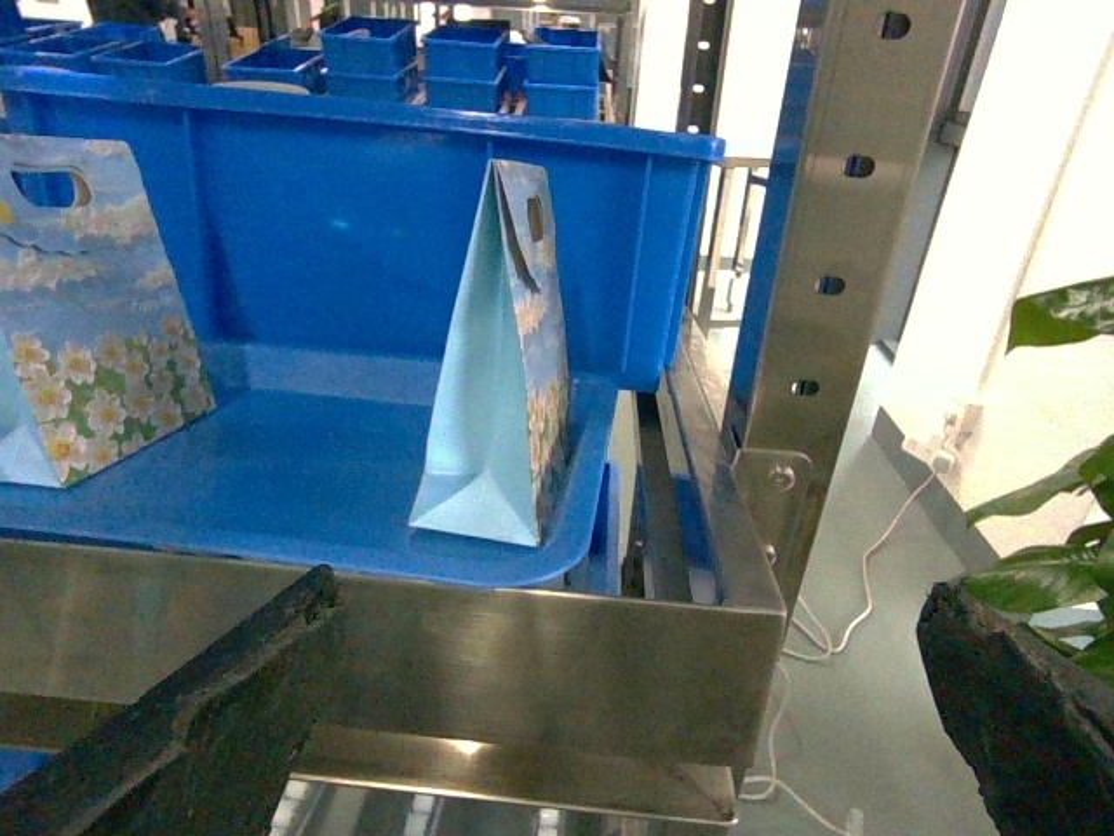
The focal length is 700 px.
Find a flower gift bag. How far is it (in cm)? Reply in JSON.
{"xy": [96, 333], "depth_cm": 34.4}
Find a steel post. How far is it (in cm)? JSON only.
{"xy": [853, 262], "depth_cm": 29.6}
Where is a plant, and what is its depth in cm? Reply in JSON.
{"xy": [1062, 314], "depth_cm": 84.3}
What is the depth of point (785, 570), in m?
0.376
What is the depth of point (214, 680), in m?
0.074
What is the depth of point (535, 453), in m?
0.290
